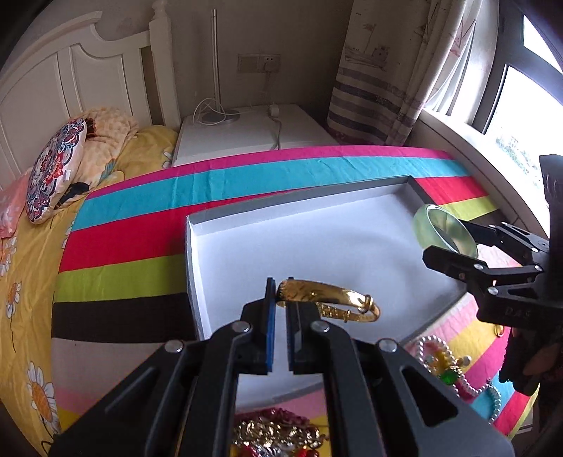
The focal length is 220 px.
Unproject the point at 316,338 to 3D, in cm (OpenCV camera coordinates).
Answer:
(1.3, 3.8, 6.9)

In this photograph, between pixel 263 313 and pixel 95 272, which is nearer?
pixel 263 313

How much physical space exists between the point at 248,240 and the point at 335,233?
91mm

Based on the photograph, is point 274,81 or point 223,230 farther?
point 274,81

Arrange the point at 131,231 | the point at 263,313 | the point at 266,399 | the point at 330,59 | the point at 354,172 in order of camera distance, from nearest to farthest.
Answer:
the point at 263,313, the point at 266,399, the point at 131,231, the point at 354,172, the point at 330,59

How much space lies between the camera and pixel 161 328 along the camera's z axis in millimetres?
155

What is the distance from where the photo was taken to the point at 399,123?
50.5 cm

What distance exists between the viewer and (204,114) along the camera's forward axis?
736 millimetres

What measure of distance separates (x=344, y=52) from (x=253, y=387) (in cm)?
90.3

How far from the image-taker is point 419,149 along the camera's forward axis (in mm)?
399

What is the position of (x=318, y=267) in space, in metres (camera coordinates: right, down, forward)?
(0.035, 0.033, 0.200)

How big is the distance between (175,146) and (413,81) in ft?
2.549

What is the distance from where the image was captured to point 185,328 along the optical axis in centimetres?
15.9

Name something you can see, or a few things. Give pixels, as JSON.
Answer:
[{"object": "gold bangle", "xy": [331, 302]}]

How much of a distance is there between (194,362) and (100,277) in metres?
0.204

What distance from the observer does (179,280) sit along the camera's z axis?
0.186m

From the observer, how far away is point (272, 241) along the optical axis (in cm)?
21.6

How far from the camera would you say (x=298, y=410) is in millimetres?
122
